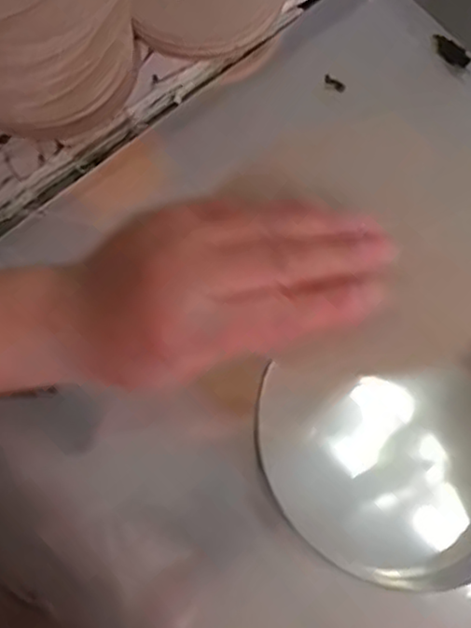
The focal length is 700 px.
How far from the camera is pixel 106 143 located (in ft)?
1.759

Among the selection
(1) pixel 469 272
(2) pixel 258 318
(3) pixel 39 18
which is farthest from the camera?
(1) pixel 469 272

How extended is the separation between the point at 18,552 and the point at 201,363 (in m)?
0.297

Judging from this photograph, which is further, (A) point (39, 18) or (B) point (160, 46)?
(B) point (160, 46)

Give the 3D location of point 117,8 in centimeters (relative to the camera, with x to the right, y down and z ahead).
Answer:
(-7.8, -20.2, 44.4)

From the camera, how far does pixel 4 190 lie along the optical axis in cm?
51.5

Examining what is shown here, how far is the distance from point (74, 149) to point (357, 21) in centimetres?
25.9

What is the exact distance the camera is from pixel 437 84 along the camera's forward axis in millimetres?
551

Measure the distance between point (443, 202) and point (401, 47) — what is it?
0.144 m

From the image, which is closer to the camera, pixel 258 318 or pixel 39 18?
pixel 258 318

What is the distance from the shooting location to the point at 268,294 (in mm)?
267

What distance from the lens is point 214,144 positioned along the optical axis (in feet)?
1.754

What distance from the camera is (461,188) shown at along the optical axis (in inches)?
20.61

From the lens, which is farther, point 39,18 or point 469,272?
point 469,272

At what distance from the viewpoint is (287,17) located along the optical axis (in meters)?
0.563

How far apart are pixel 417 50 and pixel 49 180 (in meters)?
0.314

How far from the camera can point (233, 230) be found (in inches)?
10.68

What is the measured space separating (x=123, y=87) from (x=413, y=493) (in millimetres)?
353

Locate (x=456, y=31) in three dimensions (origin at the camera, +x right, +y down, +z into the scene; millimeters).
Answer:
(182, -234, 562)

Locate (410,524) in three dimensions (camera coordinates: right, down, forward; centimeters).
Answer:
(11.1, 13.3, 46.0)

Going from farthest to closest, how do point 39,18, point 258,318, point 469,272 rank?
point 469,272
point 39,18
point 258,318

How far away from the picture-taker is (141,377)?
0.280 m

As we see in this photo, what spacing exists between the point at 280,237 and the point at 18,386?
0.480ft
